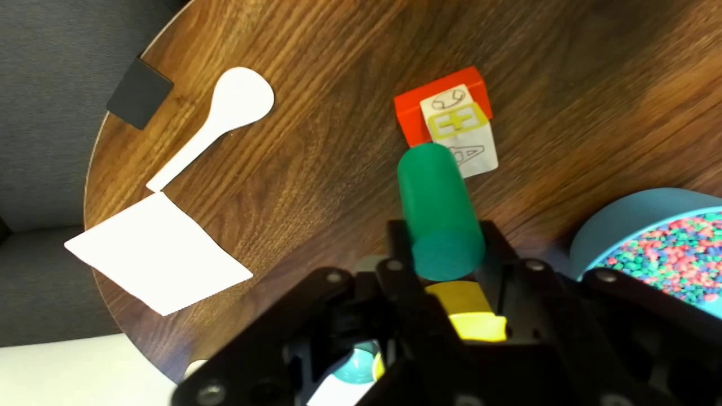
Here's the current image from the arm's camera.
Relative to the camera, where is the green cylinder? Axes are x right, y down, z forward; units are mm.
[30, 0, 162]
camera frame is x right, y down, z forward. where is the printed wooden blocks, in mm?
[52, -38, 219]
